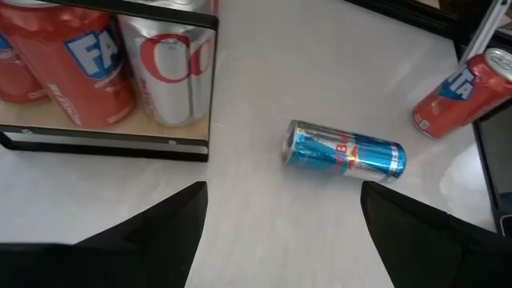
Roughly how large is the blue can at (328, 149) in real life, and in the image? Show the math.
Actual size ≈ 13.8 cm
Endpoints: (285, 140), (405, 167)
Size in pixels = √((405 − 285)² + (167 − 140)²) = 123 px
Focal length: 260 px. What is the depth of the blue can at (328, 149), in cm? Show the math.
Distance = focal length × actual size ÷ size in pixels = 260 × 13.8 ÷ 123 = 29.2 cm
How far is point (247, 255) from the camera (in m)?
0.257
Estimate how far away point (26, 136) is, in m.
0.243
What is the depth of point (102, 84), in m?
0.196
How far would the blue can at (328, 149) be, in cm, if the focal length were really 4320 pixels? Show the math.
Distance = focal length × actual size ÷ size in pixels = 4320 × 13.8 ÷ 123 = 484.7 cm
